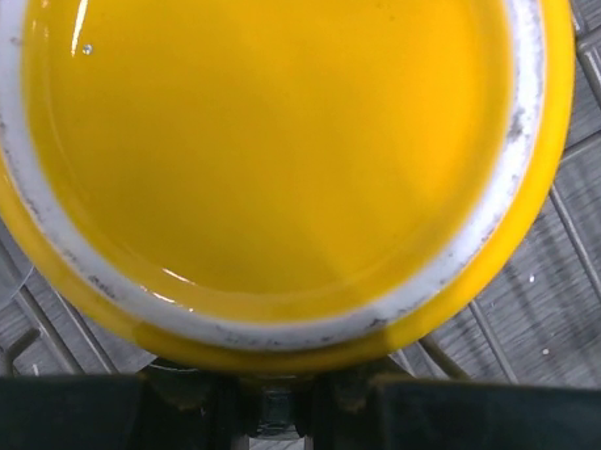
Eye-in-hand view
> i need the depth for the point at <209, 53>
Depth: 6.6cm.
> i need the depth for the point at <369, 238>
Depth: 6.8cm.
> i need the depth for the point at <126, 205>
Depth: 6.7cm.
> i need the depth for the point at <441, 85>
Depth: 6.6cm.
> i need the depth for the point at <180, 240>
Depth: 6.8cm.
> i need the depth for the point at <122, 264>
Depth: 6.6cm.
